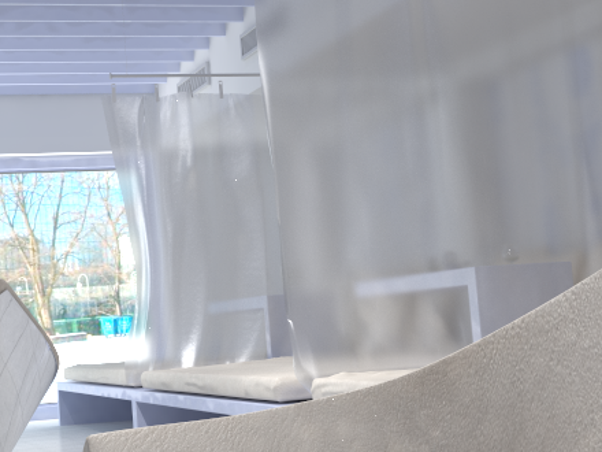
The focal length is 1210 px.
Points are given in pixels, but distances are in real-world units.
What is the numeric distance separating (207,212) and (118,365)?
1721mm

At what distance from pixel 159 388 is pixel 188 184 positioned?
120 centimetres

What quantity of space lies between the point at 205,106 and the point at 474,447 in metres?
5.28

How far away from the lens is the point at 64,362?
10.7 metres

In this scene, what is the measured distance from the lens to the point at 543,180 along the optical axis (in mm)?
4738

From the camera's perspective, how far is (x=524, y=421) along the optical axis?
1.42 meters

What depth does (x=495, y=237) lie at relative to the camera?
461 centimetres

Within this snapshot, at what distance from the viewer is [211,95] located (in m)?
6.63

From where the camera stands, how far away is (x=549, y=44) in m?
4.79

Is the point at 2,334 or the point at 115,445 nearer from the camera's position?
the point at 115,445

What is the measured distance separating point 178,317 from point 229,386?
1.63m

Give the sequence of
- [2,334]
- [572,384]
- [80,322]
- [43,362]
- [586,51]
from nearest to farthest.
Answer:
[572,384]
[2,334]
[43,362]
[586,51]
[80,322]

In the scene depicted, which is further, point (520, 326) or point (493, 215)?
point (493, 215)

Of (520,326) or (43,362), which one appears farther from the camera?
(43,362)

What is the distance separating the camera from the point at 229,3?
23.2 feet

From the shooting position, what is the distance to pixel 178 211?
648 centimetres

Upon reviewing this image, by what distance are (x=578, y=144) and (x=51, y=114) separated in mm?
5241

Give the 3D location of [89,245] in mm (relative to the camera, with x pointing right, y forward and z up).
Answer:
(-1918, 10901, -182)

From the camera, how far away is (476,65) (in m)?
4.65

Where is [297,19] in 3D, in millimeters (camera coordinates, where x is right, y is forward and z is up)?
(-14, 4394, 744)

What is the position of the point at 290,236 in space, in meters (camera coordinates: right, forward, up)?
(-0.04, 4.33, -0.04)

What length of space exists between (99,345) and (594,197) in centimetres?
683

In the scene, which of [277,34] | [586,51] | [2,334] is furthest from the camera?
[586,51]
